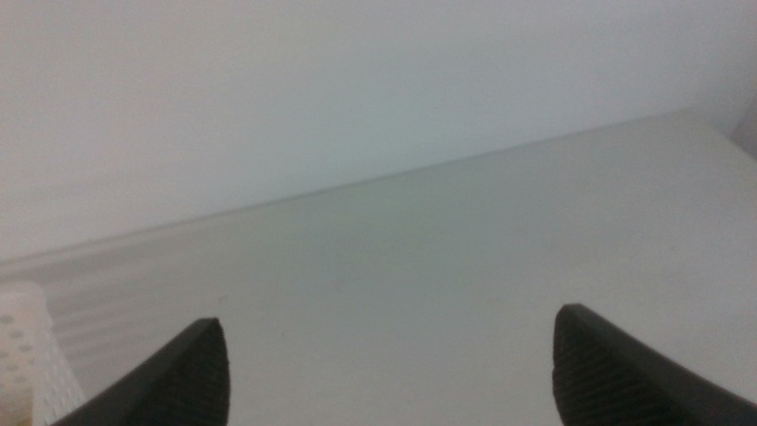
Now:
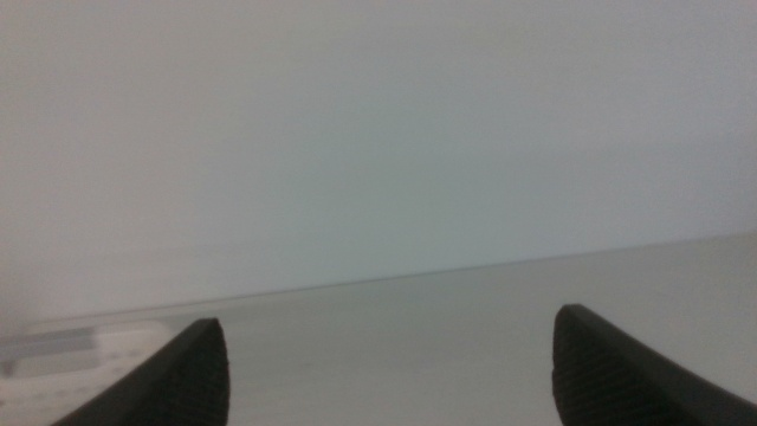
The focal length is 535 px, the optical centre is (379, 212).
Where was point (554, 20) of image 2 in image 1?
out of view
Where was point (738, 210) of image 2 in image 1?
[659, 95]
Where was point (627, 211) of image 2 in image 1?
[551, 106]
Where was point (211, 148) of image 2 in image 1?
[73, 69]
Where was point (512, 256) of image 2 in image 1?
[437, 163]
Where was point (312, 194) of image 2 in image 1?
[208, 115]
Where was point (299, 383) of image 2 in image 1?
hidden
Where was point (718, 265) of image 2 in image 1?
[639, 155]
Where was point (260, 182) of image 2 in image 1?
[143, 105]
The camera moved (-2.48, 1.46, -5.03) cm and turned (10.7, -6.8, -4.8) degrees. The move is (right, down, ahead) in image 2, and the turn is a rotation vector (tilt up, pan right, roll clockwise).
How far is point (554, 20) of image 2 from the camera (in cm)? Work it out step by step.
In image 1: out of view, so can't triangulate
Depth by eye ≈ 59.0 cm
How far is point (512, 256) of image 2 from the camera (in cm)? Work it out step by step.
In image 1: (437, 163)
Lens distortion: small
With the camera's turn undone = (437, 163) rotated by (-10.7, 6.8, 4.8) degrees = (502, 271)
Disparity in y = 271 - 256 = 15 px
Pixels from centre = 271 - 212 = 59 px
Depth = (focal length * move down - pixels from centre * move ahead) / disparity = (535 * 1.46 - 59 * (-5.03)) / 15 = (781.1 - (-296.77)) / 15 = 1077.87 / 15 = 71.9 cm
